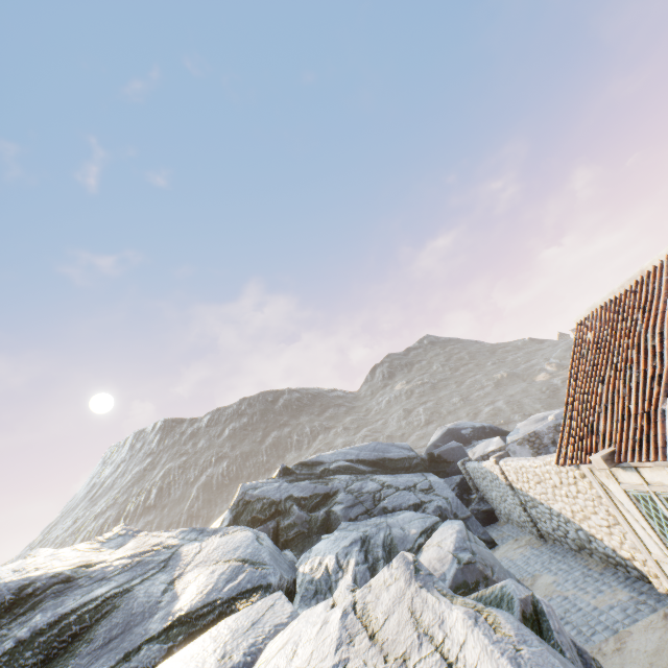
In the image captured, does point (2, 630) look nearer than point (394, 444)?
Yes

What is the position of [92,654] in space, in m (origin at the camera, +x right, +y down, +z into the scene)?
(-5.27, 7.00, 7.29)

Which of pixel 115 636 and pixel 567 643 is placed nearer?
pixel 567 643

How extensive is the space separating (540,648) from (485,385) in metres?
81.0

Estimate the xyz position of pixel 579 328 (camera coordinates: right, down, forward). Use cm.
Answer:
(705, -16, 958)

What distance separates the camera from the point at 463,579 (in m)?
8.16

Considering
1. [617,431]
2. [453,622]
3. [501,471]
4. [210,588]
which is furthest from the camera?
[501,471]

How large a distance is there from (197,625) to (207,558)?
10.4ft

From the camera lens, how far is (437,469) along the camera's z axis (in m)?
21.1

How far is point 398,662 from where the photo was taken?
3221 mm

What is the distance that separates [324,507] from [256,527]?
3.92 meters

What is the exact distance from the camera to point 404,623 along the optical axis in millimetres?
3656

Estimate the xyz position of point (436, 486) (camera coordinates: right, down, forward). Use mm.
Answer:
(5190, 7718, 16859)

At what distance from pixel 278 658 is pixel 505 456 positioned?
39.8 feet

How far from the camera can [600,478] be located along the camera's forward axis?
283 inches

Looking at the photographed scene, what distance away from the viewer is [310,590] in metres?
9.98

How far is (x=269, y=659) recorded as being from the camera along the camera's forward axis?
15.1 ft

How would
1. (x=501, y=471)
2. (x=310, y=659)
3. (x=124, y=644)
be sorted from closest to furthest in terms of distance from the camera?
(x=310, y=659) < (x=124, y=644) < (x=501, y=471)

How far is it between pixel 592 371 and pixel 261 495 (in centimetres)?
1613

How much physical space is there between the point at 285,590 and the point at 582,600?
24.9ft

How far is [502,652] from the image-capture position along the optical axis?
2705 mm

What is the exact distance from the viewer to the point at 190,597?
850 cm

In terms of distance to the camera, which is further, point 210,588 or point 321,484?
point 321,484
